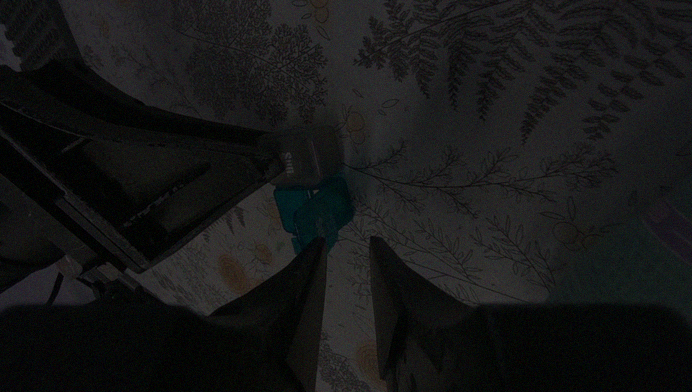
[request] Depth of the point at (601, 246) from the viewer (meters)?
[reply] 0.114 metres
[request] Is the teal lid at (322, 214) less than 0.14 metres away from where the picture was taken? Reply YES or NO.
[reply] NO
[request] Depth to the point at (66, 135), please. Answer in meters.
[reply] 0.150 metres
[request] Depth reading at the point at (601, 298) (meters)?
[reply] 0.106 metres
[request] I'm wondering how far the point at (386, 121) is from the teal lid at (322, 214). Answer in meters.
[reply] 0.055 metres
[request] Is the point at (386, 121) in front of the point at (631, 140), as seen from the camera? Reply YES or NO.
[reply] NO
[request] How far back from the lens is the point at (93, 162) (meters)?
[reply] 0.159 metres
